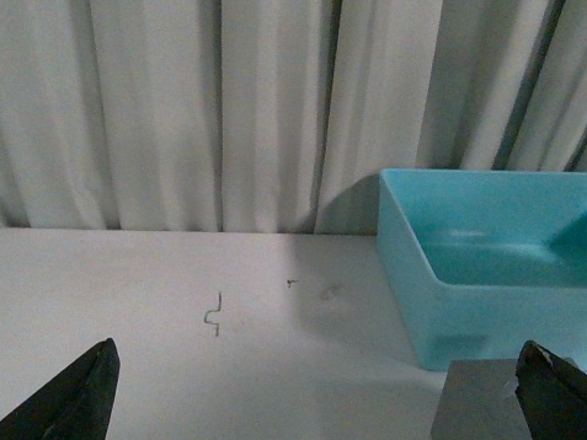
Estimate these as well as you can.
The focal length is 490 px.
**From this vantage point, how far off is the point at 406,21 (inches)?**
20.0

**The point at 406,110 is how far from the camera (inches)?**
22.3

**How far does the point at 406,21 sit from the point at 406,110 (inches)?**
3.8

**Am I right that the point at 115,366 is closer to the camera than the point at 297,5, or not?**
Yes

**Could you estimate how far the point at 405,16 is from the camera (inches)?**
19.8

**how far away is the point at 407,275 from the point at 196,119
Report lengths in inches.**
11.5

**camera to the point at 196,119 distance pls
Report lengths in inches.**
22.2

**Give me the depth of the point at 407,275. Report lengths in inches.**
19.3

